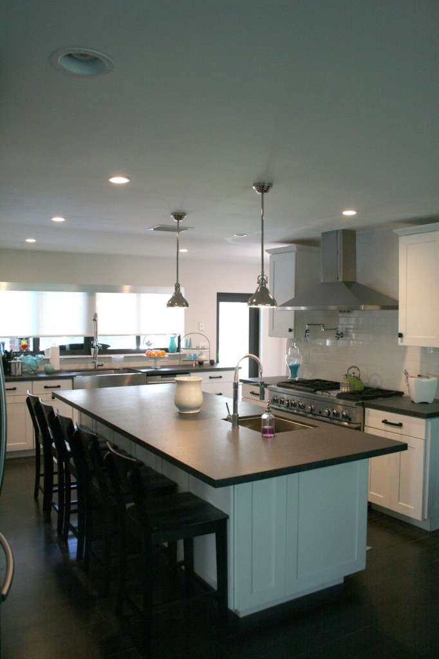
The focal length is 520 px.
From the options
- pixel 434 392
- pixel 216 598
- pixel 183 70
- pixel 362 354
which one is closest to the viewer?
pixel 183 70

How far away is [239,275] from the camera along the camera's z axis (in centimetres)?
789

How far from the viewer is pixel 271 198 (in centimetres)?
362

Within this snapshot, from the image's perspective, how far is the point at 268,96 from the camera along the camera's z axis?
6.40 feet

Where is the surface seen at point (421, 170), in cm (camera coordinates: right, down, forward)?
(113, -89, 289)

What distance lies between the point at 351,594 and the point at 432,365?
229 cm

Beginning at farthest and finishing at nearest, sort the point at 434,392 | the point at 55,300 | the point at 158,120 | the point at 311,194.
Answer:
the point at 55,300, the point at 434,392, the point at 311,194, the point at 158,120

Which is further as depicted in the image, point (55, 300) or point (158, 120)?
point (55, 300)

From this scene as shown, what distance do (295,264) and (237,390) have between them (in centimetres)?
276

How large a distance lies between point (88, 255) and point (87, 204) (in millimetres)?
3057

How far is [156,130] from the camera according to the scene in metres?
2.33

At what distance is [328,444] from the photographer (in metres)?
2.77

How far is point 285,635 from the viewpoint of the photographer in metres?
2.53

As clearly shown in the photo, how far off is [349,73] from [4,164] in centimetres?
194

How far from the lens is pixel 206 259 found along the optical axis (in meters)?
7.46

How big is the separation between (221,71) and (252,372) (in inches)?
268

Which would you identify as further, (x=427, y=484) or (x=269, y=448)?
(x=427, y=484)

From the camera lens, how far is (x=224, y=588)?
8.21 feet

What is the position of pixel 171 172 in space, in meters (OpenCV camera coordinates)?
(-0.28, -0.91, 2.99)

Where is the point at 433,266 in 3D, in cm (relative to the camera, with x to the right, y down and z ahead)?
(172, -51, 416)

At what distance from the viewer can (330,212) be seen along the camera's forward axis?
4105 millimetres

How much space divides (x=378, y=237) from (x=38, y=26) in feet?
13.4

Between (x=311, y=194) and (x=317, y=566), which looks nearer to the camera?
(x=317, y=566)
